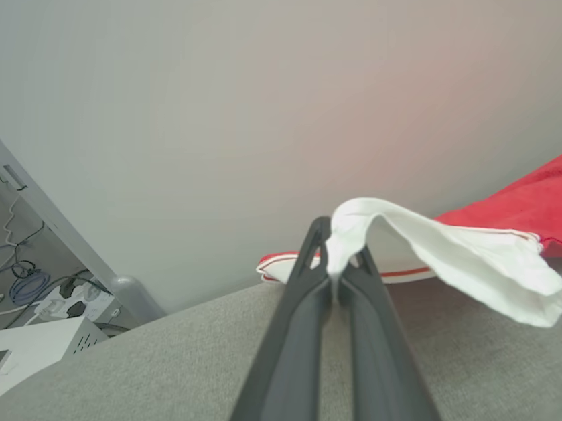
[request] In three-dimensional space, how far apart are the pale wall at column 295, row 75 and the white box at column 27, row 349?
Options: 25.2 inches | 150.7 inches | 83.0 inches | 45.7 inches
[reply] 25.2 inches
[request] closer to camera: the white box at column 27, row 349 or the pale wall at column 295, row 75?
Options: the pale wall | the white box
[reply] the pale wall
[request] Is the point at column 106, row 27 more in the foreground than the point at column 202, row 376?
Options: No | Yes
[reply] No
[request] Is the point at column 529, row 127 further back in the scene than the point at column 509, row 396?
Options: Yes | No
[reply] Yes
